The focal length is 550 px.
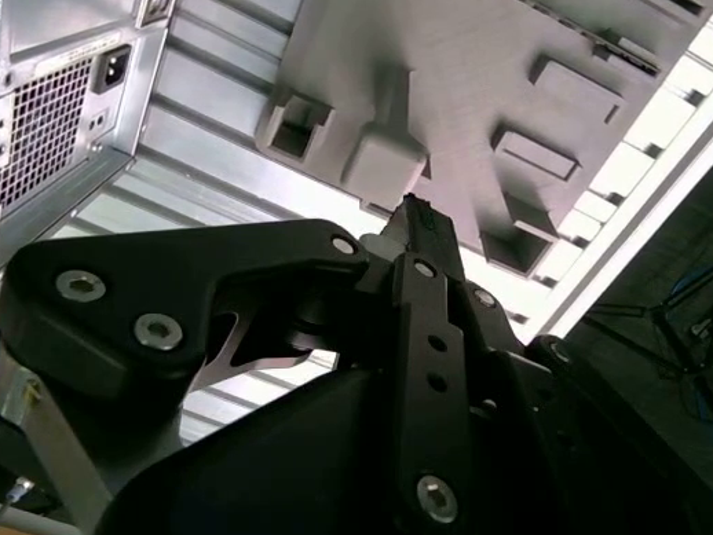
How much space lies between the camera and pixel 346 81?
0.343 m

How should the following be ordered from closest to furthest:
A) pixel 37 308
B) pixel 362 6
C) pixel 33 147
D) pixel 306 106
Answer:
1. pixel 37 308
2. pixel 33 147
3. pixel 362 6
4. pixel 306 106

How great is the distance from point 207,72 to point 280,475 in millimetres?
334

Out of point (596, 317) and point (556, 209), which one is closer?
point (556, 209)

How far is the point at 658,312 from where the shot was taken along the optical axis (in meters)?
1.250

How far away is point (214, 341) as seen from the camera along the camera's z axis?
0.334ft

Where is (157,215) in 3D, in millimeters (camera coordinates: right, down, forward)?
(-148, -39, 411)

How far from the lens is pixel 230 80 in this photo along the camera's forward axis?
35.3 cm

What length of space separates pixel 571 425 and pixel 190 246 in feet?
0.232

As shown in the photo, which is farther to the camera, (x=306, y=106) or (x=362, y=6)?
(x=306, y=106)

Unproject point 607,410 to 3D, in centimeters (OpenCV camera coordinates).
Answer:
(4.9, 2.8, 10.3)

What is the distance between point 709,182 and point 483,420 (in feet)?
4.522

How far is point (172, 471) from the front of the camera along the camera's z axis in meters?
0.062

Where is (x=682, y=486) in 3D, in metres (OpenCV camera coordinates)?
(0.054, 0.037, 0.088)

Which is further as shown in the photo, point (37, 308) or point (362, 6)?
point (362, 6)

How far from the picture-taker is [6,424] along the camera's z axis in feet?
0.270

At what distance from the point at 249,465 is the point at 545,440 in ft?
0.142

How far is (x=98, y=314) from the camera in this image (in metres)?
0.074

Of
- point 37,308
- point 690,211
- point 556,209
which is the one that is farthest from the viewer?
point 690,211

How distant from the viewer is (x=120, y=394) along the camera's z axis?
72mm

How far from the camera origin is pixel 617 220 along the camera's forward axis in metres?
0.383

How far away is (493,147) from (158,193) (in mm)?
239

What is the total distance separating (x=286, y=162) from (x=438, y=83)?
0.114 metres
